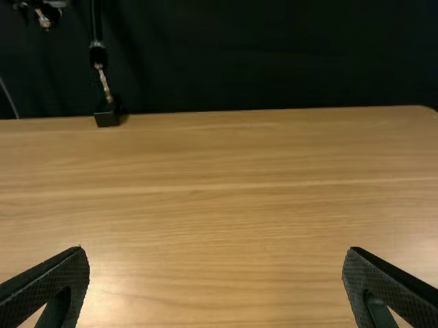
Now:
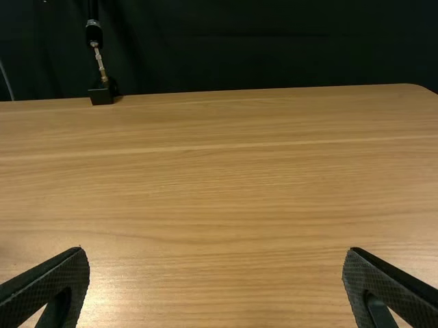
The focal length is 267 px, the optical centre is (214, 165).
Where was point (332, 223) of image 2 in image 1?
[337, 288]
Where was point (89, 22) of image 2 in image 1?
[93, 44]
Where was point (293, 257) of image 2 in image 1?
out of view
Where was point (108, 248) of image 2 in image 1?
[121, 312]
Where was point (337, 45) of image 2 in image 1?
[348, 63]
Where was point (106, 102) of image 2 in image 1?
[111, 123]
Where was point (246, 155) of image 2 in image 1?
[254, 199]
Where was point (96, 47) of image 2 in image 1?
[100, 69]
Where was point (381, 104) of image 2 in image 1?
[391, 135]
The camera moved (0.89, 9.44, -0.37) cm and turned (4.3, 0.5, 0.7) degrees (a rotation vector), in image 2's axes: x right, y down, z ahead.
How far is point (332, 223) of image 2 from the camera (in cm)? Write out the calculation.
Same point in image 1: (337, 288)
Lens distortion: small
With the camera's turn undone = (337, 288) rotated by (-4.3, -0.5, -0.7) degrees = (341, 311)
Shift in y = 311 - 223 = 88 px
Pixels from centre = 311 - 165 = 146 px
Depth = (focal length × move down - pixels from centre × move ahead) / shift = (267 × 9.44 - 146 × (-0.37)) / 88 = (2520.48 - (-54.02)) / 88 = 2574.5 / 88 = 29.3 cm
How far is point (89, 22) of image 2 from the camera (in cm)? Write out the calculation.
Same point in image 1: (93, 44)
Lens distortion: small
With the camera's turn undone = (93, 44) rotated by (-4.3, -0.5, -0.7) degrees = (93, 68)
Shift in y = 68 - 22 = 46 px
Pixels from centre = 68 - 165 = -97 px
Depth = (focal length × move down - pixels from centre × move ahead) / shift = (267 × 9.44 - (-97) × (-0.37)) / 46 = (2520.48 - 35.89) / 46 = 2484.59 / 46 = 54.0 cm
